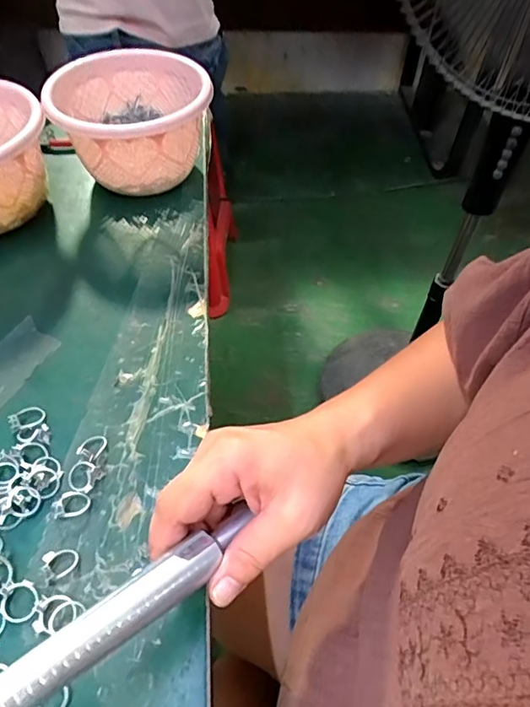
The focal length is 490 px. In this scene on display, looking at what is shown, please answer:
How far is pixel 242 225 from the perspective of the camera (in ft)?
5.072

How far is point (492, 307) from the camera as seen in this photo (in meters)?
0.289

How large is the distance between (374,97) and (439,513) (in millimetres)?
2197

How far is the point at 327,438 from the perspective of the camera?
269 millimetres

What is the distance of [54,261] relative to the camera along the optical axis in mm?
440

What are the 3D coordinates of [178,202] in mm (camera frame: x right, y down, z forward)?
(-85, -148, 486)

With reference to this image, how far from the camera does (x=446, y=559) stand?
7.92 inches

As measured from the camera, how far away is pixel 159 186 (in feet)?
1.545

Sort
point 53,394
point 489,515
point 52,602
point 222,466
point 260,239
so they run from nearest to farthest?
point 489,515, point 222,466, point 52,602, point 53,394, point 260,239

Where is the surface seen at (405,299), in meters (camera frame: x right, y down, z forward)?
(0.413, -0.160, 1.452)

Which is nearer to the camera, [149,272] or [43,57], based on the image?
[149,272]

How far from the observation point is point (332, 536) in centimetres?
43.8

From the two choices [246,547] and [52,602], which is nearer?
[246,547]

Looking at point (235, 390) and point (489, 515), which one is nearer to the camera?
point (489, 515)

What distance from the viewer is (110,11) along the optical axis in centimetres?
92.1

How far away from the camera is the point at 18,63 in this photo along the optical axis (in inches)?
67.69

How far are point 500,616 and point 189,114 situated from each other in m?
0.423

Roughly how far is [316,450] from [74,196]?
14.75 inches

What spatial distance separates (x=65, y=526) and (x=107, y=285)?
0.661 ft

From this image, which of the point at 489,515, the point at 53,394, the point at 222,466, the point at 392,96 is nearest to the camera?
the point at 489,515

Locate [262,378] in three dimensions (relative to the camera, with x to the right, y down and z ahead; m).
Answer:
(-0.005, 0.065, 1.280)

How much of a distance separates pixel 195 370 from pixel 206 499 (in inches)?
5.70

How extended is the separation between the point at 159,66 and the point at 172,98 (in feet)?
0.099
